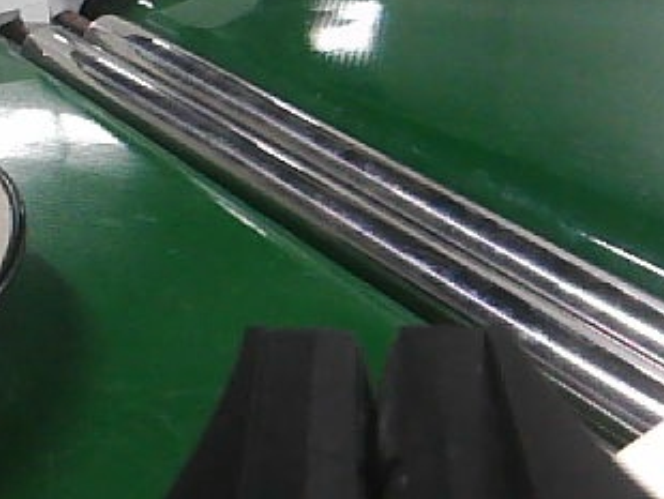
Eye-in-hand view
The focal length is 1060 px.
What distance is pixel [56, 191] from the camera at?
approximately 48.0 centimeters
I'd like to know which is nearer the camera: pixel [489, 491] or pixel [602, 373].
pixel [489, 491]
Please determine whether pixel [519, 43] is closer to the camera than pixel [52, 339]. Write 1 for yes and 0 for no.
0
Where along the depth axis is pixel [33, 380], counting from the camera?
approximately 37.7 centimeters
